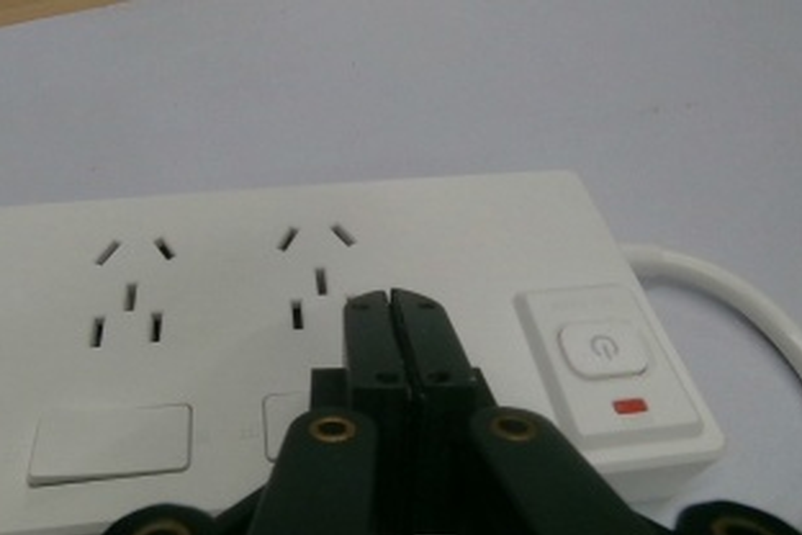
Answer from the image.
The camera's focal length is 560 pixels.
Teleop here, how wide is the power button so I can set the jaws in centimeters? Roughly 1.8 cm.
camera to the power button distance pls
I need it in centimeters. Approximately 12.2 cm.
